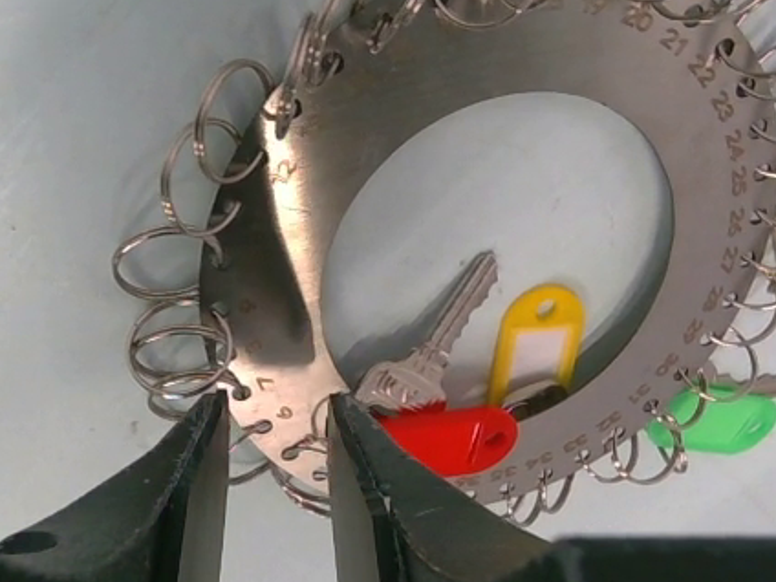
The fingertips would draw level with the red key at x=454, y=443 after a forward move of 1.0 centimetres.
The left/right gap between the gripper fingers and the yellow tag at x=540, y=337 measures 6.7 centimetres right.
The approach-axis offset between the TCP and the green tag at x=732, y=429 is 3.1 centimetres.
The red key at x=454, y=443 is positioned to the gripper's right.
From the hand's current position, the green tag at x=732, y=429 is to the right.
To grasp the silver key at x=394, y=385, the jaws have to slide right.
